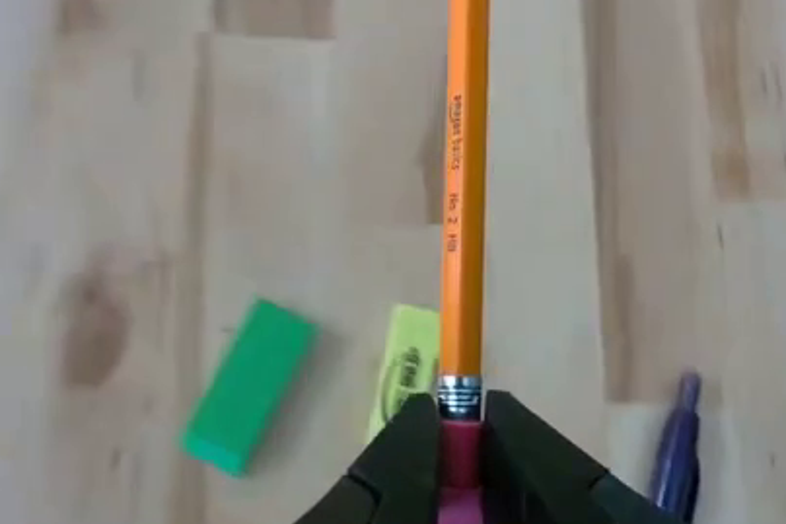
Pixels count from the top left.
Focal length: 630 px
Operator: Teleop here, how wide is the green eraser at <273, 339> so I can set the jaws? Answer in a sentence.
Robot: The green eraser at <273, 339> is roughly 20mm across.
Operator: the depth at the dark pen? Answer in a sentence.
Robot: The camera's distance to the dark pen comes out to 192mm.
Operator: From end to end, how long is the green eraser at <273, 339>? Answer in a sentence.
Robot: Taking its longest dimension, the green eraser at <273, 339> measures about 49mm.
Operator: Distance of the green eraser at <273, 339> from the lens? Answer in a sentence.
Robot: The green eraser at <273, 339> sits 187mm from the camera.
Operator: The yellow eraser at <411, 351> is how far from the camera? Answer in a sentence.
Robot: From the viewpoint of this photo, the yellow eraser at <411, 351> is 192mm away.
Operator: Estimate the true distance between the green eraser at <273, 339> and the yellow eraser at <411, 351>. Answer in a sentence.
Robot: The segment joining the green eraser at <273, 339> and the yellow eraser at <411, 351> has a length of 41mm.
